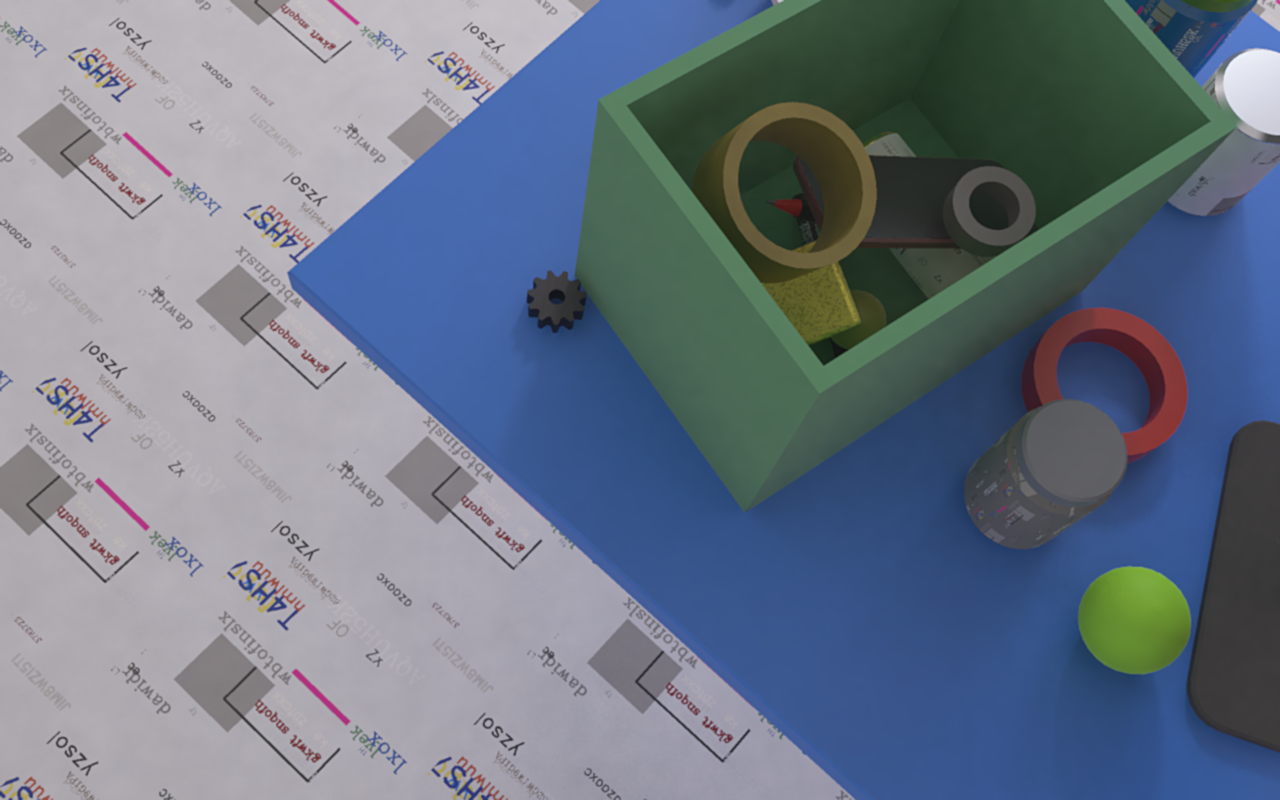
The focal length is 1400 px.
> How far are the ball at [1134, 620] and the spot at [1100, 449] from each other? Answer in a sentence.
It's about 4.2 inches.
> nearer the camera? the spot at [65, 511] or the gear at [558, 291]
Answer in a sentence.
The closer one is the gear at [558, 291].
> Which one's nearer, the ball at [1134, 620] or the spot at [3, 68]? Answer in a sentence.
The closer one is the ball at [1134, 620].
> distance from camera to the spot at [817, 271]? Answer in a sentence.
The spot at [817, 271] sits about 32.9 inches away.
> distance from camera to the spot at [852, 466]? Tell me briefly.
Close to 36.7 inches.
